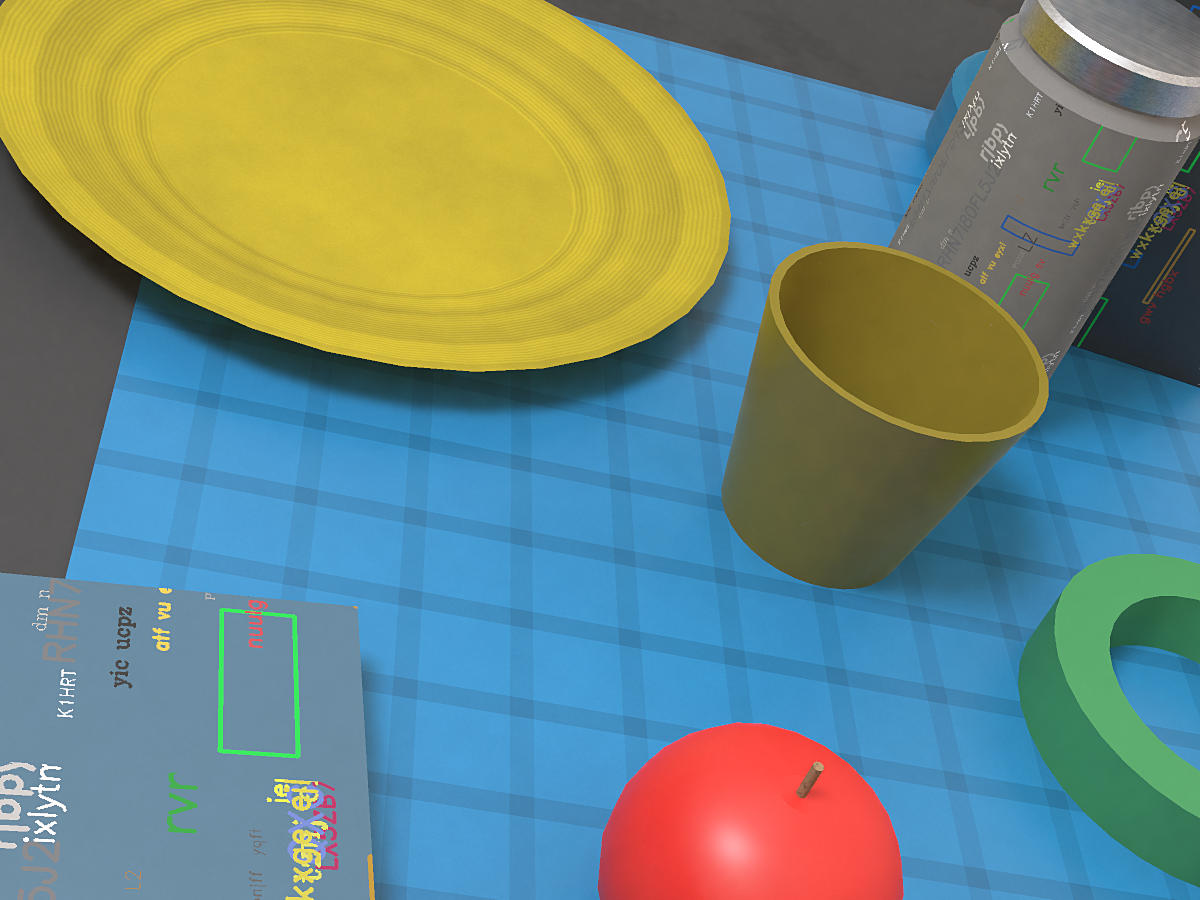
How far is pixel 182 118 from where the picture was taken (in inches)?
24.16

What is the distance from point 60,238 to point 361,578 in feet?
0.52

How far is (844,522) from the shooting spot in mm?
521

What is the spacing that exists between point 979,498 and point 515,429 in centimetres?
16.3

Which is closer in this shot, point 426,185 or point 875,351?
point 875,351

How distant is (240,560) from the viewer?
1.582 feet

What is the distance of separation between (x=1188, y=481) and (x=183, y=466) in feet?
1.19

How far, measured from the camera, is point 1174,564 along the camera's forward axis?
56.8 centimetres

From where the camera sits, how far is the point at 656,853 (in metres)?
0.39

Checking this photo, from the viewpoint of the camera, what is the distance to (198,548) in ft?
1.58

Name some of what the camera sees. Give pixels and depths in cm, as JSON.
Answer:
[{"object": "plate", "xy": [372, 170], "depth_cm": 62.6}, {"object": "cup", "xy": [847, 457], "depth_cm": 50.1}]

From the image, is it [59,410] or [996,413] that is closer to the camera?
[59,410]

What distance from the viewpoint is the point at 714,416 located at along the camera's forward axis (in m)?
0.59

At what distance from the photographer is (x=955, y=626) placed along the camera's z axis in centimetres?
55.1

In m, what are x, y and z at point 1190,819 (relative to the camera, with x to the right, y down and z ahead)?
(0.162, 0.101, 0.489)

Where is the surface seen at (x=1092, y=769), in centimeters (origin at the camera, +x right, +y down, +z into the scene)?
(13.9, 9.0, 50.4)

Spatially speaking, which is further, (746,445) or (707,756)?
(746,445)

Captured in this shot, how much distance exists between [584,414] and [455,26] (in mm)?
210
